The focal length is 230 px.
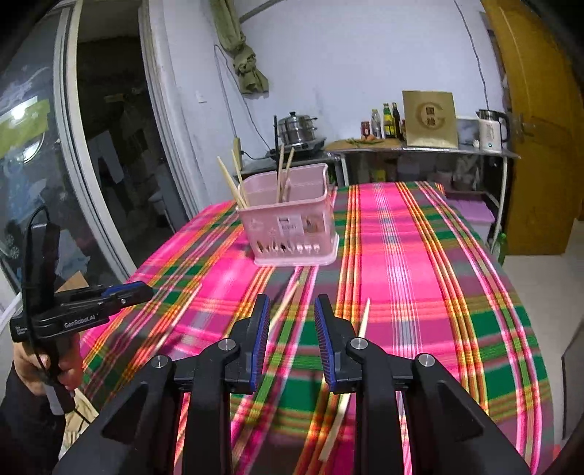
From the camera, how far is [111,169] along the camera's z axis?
1.913 m

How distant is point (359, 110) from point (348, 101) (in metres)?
0.104

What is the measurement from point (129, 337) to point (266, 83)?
1845 millimetres

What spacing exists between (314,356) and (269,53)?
196.1 cm

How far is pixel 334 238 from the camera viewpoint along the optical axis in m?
0.396

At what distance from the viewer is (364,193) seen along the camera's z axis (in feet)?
1.908

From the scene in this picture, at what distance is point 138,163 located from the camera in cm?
234.5

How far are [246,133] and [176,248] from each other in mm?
1286

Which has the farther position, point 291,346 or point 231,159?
point 231,159

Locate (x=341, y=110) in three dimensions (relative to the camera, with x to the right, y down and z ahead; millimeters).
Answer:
(367, -980, 1393)

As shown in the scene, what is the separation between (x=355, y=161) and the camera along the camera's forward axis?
138.0 centimetres

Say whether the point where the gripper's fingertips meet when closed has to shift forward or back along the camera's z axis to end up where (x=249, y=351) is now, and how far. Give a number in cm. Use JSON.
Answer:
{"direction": "back", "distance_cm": 5.5}

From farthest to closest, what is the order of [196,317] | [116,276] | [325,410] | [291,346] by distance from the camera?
1. [116,276]
2. [196,317]
3. [291,346]
4. [325,410]

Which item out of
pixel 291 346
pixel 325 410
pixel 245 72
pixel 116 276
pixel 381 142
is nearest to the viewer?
pixel 325 410

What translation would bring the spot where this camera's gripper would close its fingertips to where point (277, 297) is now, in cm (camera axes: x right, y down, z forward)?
(-1.9, 3.8, 18.6)

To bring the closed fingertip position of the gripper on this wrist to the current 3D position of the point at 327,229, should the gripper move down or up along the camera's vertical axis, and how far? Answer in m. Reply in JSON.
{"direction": "up", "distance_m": 0.060}

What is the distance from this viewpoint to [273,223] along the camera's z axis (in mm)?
345

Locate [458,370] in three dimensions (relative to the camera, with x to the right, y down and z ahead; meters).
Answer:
(0.167, 0.124, 0.149)

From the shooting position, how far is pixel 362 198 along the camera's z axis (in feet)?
1.828

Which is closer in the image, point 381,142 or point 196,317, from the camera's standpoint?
point 196,317

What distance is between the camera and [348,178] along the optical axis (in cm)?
124.1

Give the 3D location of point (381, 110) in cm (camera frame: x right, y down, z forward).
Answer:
(63.8, -94.6, 127.5)

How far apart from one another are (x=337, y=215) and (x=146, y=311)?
45.1 cm

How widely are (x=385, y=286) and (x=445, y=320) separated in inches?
3.86

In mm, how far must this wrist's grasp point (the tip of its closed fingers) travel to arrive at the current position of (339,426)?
131

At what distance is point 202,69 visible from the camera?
3.441 feet

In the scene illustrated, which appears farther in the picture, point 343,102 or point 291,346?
point 343,102
